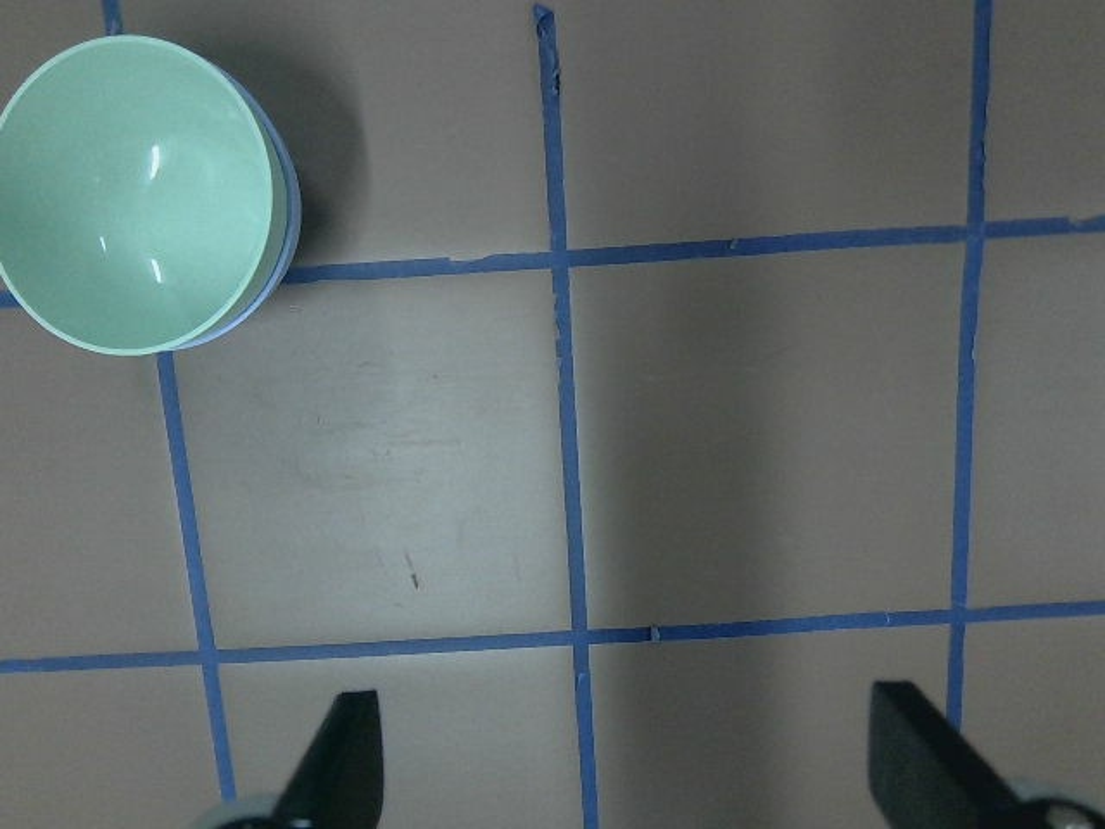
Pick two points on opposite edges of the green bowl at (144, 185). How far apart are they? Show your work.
Actual size ≈ 14.8 cm
Opposite edges: (144, 37), (144, 353)
Apparent size = 353 − 37 = 316 px
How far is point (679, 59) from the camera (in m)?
0.442
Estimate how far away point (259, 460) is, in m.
0.487
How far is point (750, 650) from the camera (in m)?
0.511
